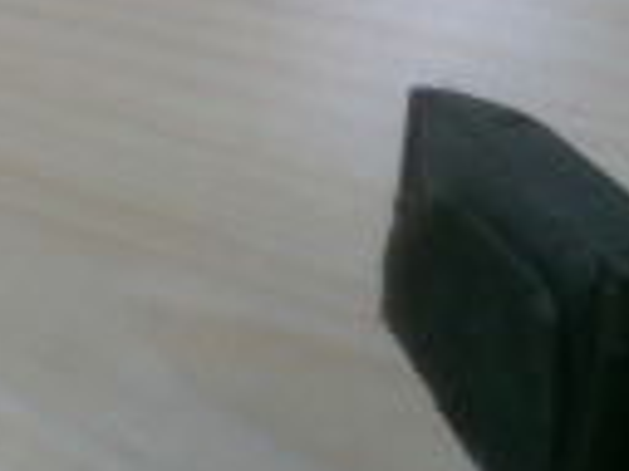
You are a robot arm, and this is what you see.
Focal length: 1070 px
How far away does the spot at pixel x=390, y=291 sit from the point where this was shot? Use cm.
10 centimetres
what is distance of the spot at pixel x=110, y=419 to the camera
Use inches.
6 inches
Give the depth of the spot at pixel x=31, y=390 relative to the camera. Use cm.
15 centimetres
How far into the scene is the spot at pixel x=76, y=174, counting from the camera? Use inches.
7 inches
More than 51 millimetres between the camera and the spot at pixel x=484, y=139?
yes
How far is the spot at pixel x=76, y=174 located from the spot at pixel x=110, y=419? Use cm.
5 centimetres
